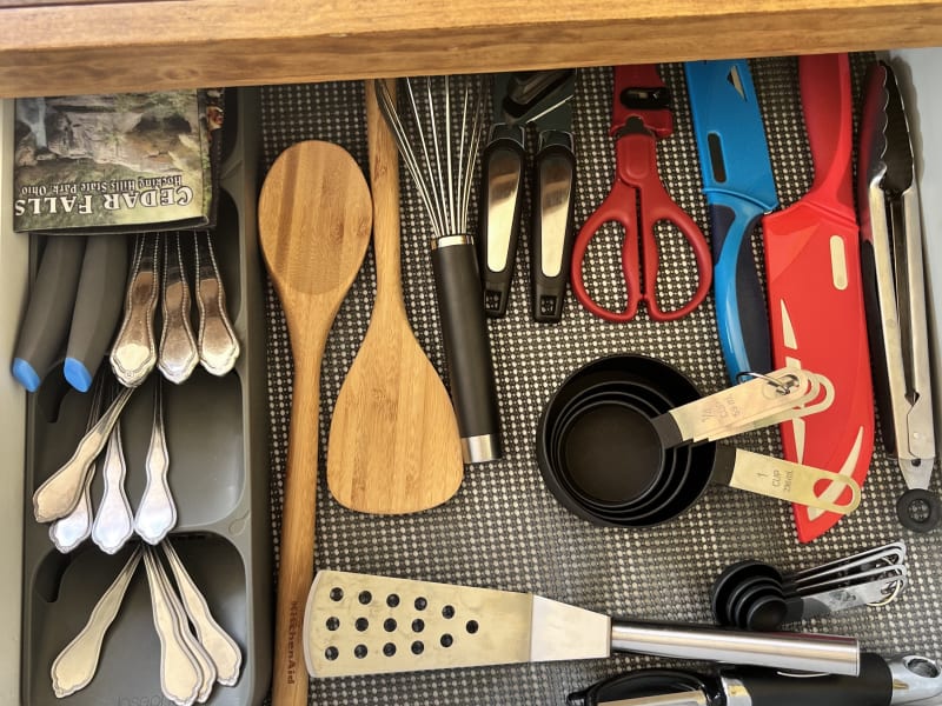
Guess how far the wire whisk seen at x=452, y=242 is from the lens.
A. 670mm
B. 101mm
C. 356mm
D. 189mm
A
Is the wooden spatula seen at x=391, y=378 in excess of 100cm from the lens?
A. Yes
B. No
B
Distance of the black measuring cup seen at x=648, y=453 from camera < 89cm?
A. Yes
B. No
A
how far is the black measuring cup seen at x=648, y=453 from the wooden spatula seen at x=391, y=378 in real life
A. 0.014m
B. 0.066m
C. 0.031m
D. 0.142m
D
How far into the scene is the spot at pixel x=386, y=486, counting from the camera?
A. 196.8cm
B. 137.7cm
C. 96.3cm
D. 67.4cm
D
